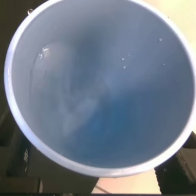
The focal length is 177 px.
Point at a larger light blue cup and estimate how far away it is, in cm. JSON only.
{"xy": [104, 81], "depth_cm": 13.1}
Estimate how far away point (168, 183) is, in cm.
8.0
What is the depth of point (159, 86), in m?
0.10
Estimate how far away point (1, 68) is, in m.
0.27
